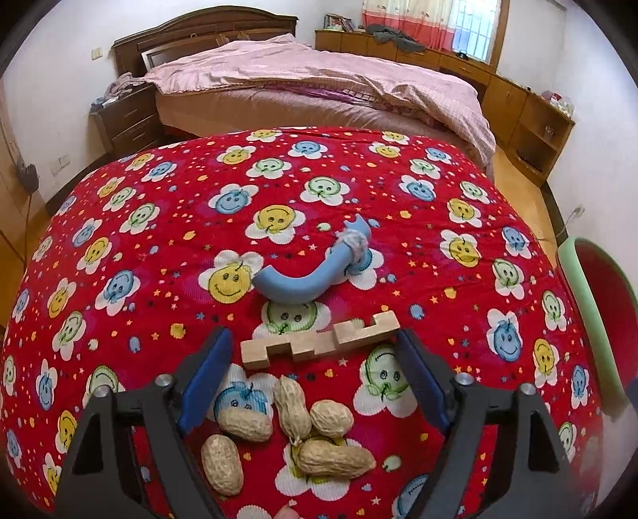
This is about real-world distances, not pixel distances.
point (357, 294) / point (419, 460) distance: 9.6 centimetres
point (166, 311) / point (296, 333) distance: 7.7 centimetres
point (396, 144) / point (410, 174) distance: 7.0 centimetres
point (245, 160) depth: 21.6 centimetres
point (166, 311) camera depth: 12.0 centimetres
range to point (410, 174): 21.7 centimetres
